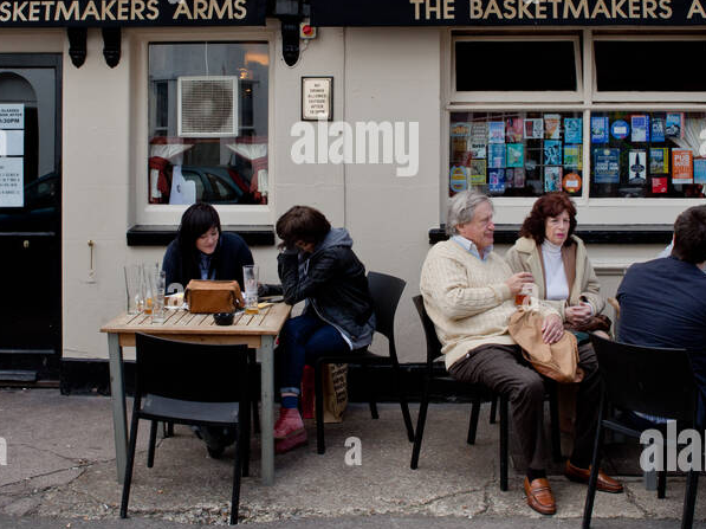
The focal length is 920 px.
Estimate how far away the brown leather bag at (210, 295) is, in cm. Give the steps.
Endpoints: (185, 296), (242, 298)
Real size: about 33.0 cm
Apparent size = sqrt((242 - 185)^2 + (298 - 296)^2) = 57 px
Depth = focal length * real size / apparent size = 920 * 33.0 / 57 = 532.6 cm
